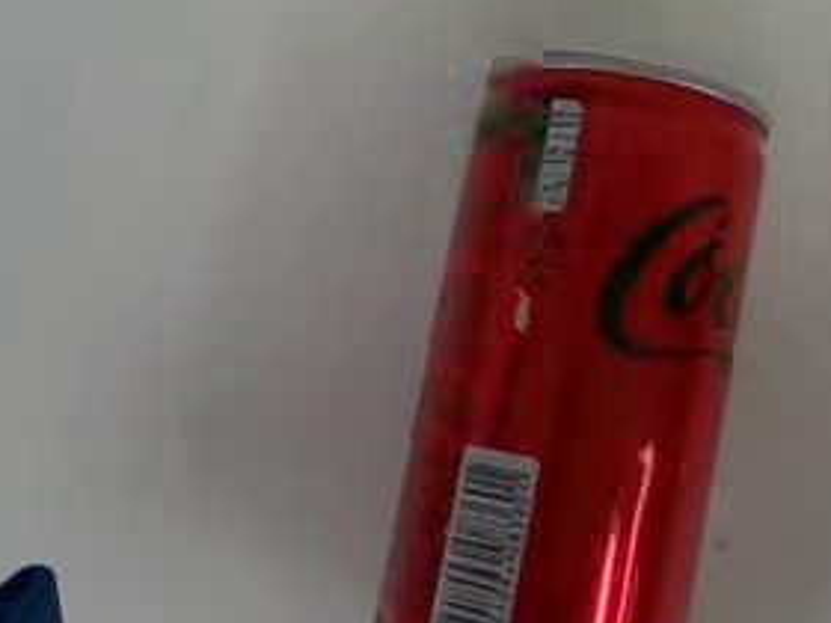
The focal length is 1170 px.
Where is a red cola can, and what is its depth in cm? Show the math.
Pixel: (571, 384)
Edges: (425, 363), (725, 420)
Span in the image = sqrt((725 - 425)^2 + (420 - 363)^2) = 305 px
Actual span: about 5.1 cm
Depth = focal length * actual span / span in the image = 1170 * 5.1 / 305 = 19.6 cm
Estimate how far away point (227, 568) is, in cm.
23.2
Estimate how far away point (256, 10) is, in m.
0.248
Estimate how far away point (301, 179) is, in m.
0.242
